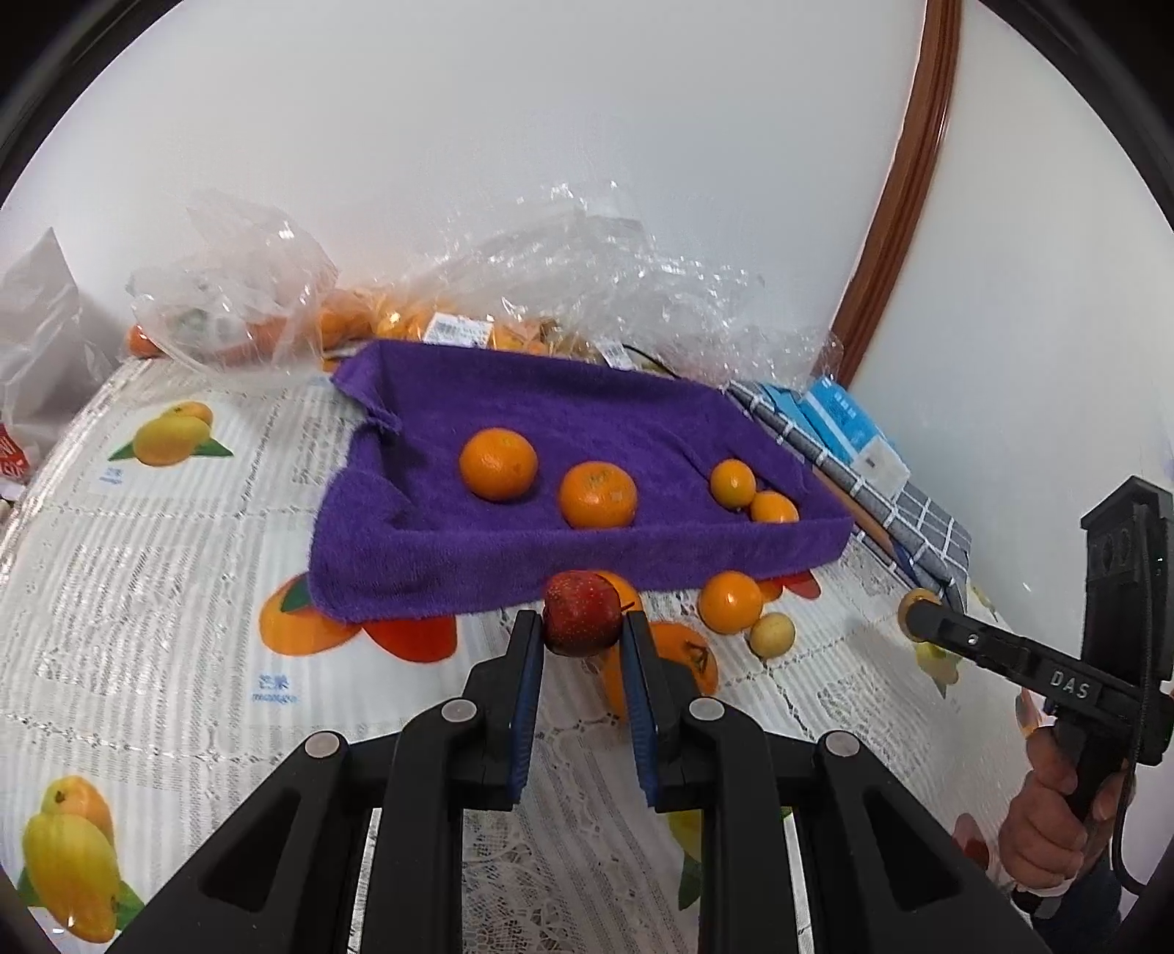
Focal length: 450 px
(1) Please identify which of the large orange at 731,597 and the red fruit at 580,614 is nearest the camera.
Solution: the red fruit
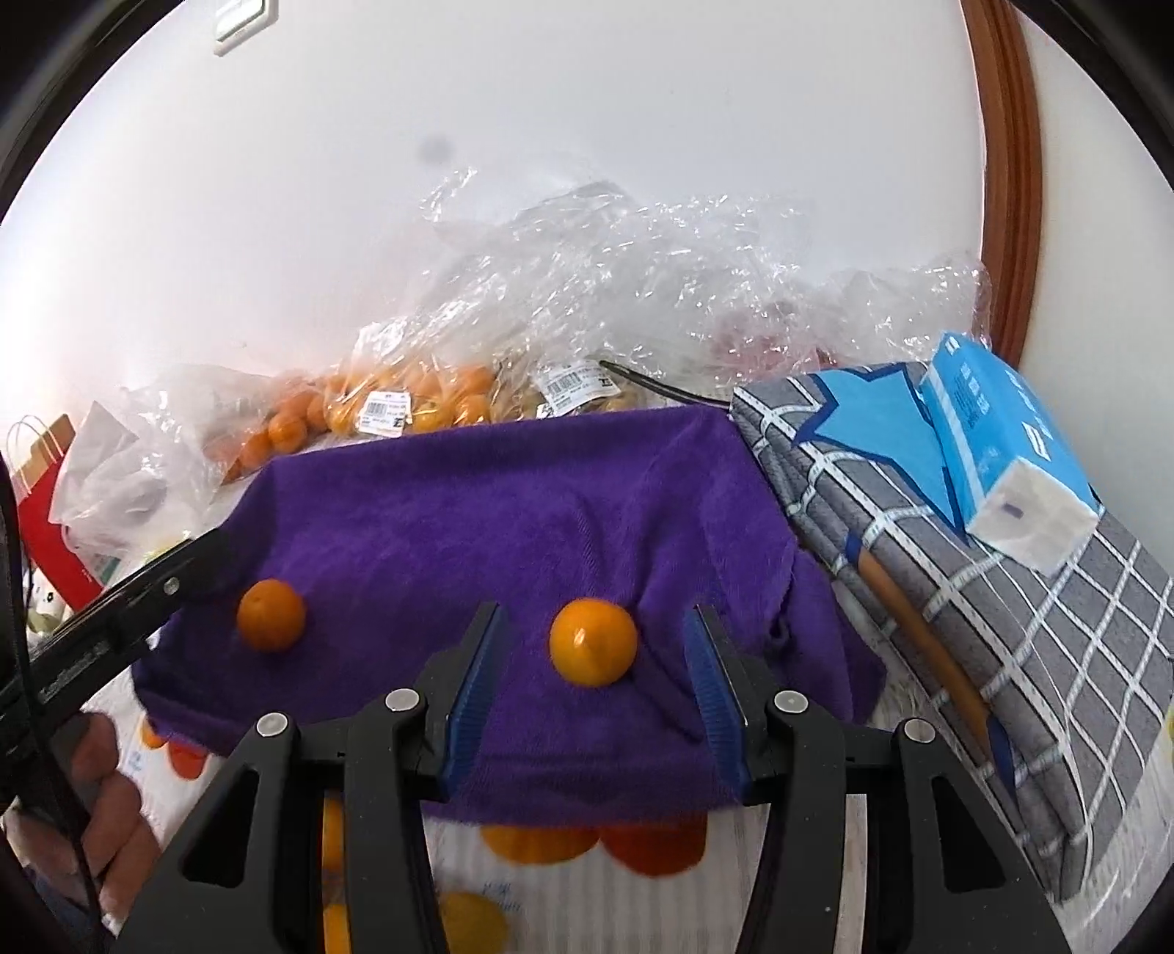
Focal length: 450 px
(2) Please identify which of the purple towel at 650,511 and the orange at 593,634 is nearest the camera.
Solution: the orange
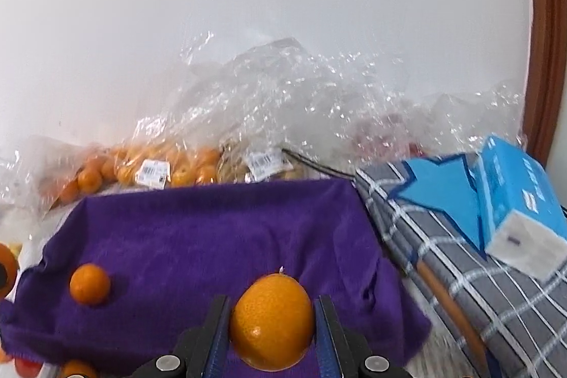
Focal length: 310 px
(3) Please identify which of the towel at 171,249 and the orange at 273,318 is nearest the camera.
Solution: the orange
